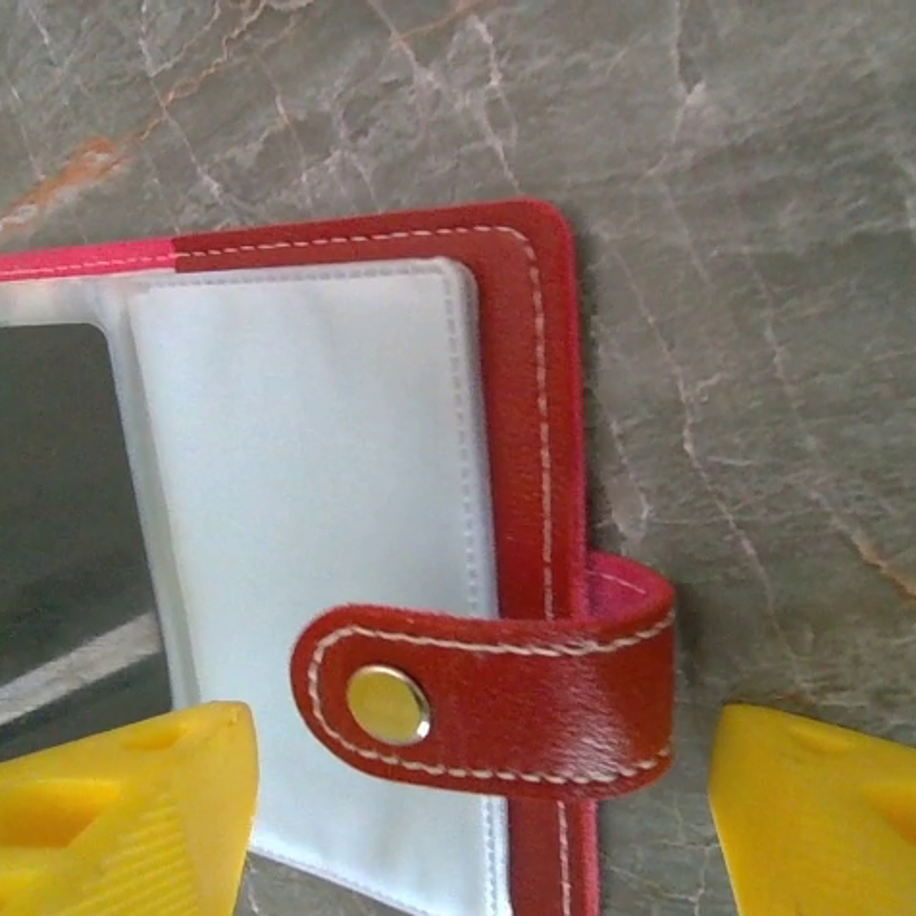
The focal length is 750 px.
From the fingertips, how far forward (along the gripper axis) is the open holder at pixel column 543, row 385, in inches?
0.4 in
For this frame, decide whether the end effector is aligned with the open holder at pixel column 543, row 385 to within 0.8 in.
no
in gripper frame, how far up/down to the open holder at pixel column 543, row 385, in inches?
up 1.7 in
